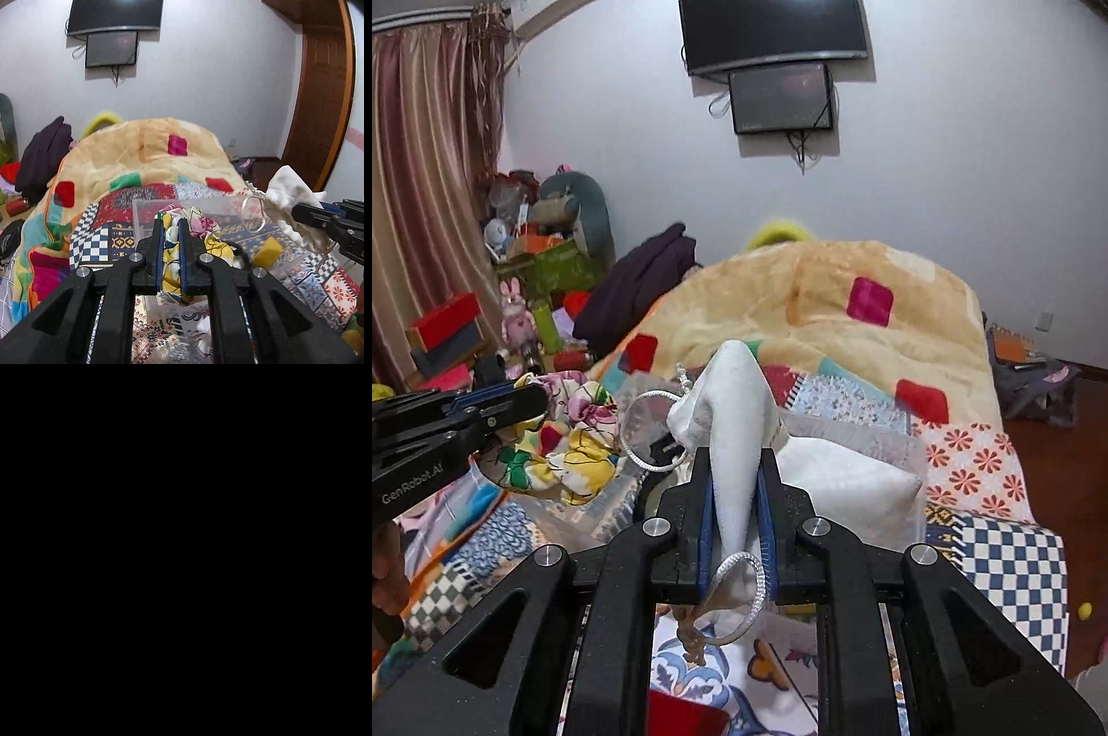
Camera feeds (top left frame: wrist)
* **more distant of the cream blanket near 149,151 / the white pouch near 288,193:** the cream blanket
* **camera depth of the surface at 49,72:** 34 inches
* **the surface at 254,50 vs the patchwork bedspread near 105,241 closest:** the patchwork bedspread near 105,241
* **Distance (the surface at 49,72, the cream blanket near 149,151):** 48 inches
